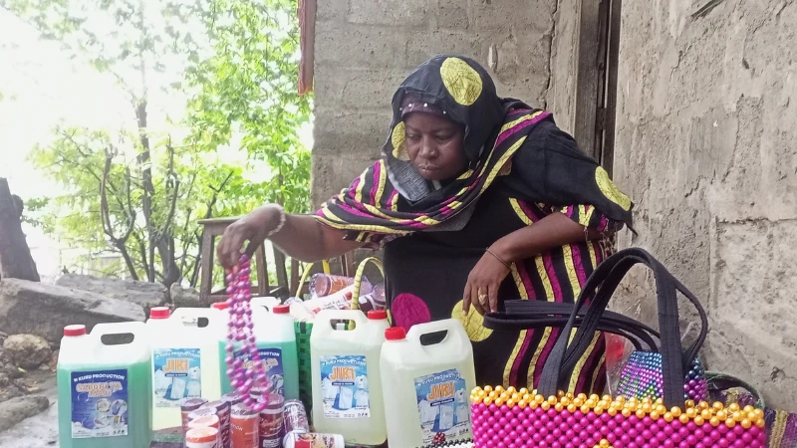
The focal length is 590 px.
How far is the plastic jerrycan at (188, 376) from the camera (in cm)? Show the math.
Edges: (178, 308), (179, 426)
Physical size ≈ 27.3 cm
Size in pixels = √((179 - 178)² + (426 - 308)²) = 118 px
Depth = focal length × physical size / size in pixels = 590 × 27.3 / 118 = 136.5 cm
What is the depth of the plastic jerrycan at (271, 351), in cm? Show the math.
Edges: (272, 297), (272, 392)
Physical size ≈ 21.9 cm
Size in pixels = 392 - 297 = 95 px
Depth = focal length × physical size / size in pixels = 590 × 21.9 / 95 = 136.0 cm
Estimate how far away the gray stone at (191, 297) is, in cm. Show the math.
Edges: (173, 305), (208, 303)
Physical size ≈ 33.4 cm
Size in pixels = √((208 - 173)² + (305 - 303)²) = 35 px
Depth = focal length × physical size / size in pixels = 590 × 33.4 / 35 = 563.0 cm
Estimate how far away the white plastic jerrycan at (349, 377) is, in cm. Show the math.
Edges: (350, 309), (347, 445)
Physical size ≈ 29.3 cm
Size in pixels = √((350 - 347)² + (445 - 309)²) = 136 px
Depth = focal length × physical size / size in pixels = 590 × 29.3 / 136 = 127.1 cm
